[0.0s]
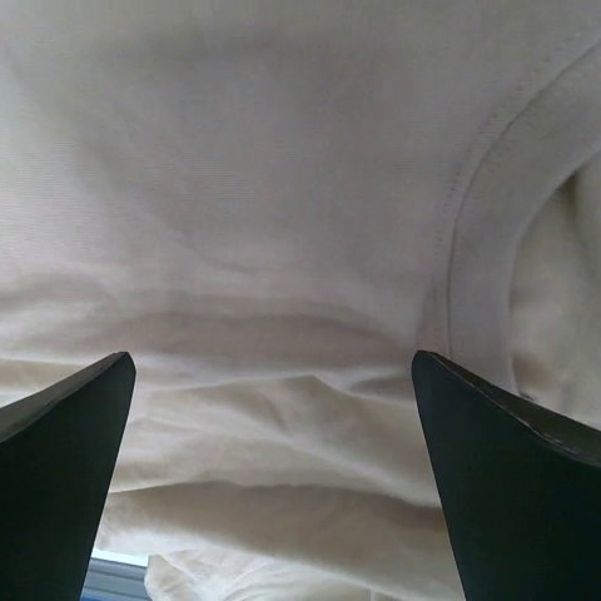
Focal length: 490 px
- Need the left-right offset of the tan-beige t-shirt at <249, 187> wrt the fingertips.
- left: 0.6 centimeters
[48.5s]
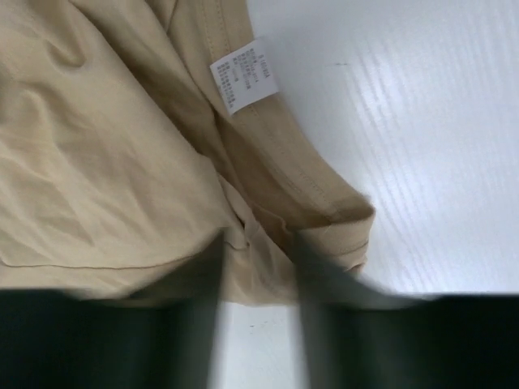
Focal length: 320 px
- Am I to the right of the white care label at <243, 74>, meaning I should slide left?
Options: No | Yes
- Yes
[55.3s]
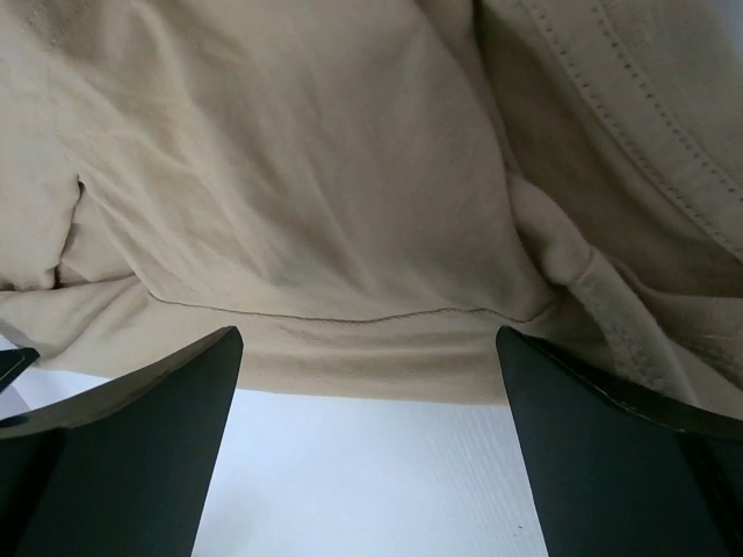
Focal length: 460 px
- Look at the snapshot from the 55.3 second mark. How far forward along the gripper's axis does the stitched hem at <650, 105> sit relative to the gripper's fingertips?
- 1.1 centimeters
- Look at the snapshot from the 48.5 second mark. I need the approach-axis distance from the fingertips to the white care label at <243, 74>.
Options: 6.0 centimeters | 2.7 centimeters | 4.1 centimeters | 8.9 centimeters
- 8.9 centimeters
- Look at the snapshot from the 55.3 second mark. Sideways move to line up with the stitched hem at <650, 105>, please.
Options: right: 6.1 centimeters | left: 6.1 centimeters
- right: 6.1 centimeters
